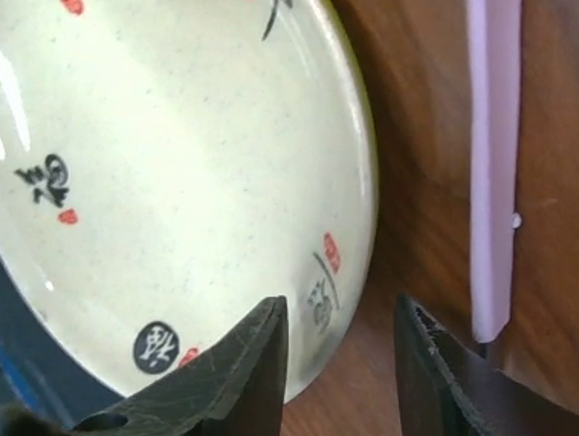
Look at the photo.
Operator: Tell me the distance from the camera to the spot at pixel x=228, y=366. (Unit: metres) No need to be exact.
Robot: 0.10 m.
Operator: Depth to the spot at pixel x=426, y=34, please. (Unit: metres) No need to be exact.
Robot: 0.14 m.
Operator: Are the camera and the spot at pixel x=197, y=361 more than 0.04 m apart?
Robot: Yes.
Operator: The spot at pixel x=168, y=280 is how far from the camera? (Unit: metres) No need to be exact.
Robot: 0.19 m.
